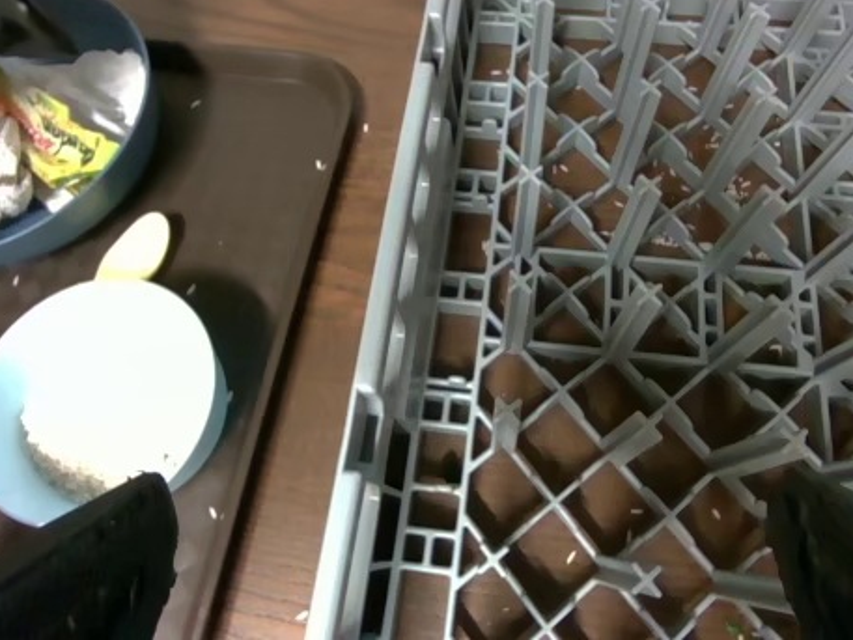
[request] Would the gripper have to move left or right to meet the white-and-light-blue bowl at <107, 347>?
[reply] Left
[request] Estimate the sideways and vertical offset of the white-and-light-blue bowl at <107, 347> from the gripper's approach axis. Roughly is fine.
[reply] 190 mm to the left, 85 mm down
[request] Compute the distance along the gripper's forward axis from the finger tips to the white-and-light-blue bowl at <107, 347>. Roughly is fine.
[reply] 209 mm
